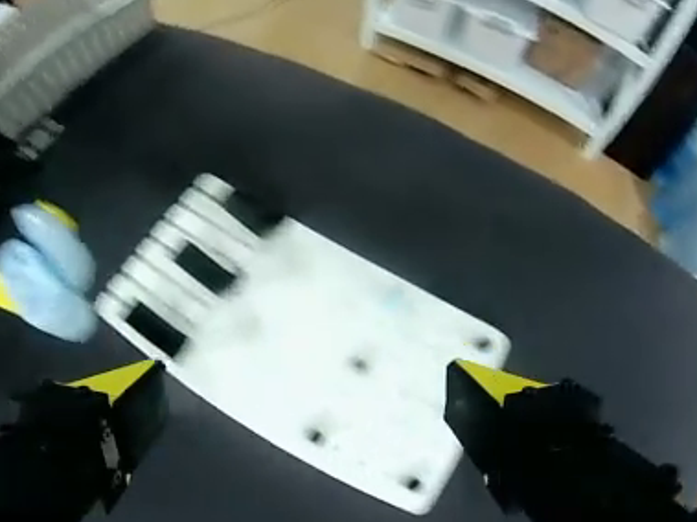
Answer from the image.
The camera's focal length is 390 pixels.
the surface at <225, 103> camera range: 14.9 inches
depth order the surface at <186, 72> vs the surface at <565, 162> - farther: the surface at <565, 162>
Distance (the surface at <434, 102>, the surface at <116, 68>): 52.7 inches
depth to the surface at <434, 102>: 58.4 inches
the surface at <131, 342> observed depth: 10.5 inches
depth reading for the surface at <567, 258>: 13.5 inches
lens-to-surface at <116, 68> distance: 15.4 inches
